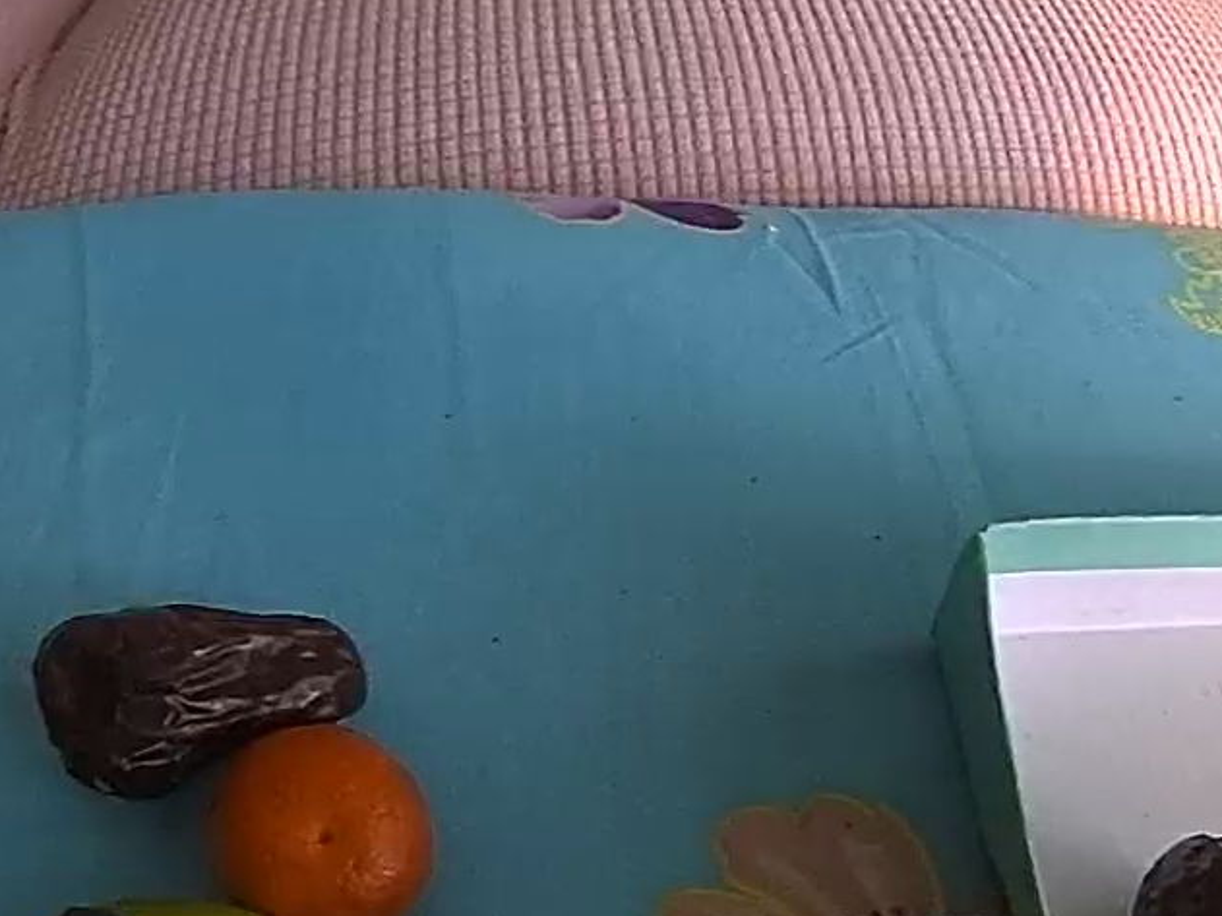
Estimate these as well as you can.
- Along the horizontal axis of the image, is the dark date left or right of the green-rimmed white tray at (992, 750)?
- left
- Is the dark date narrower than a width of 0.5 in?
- no
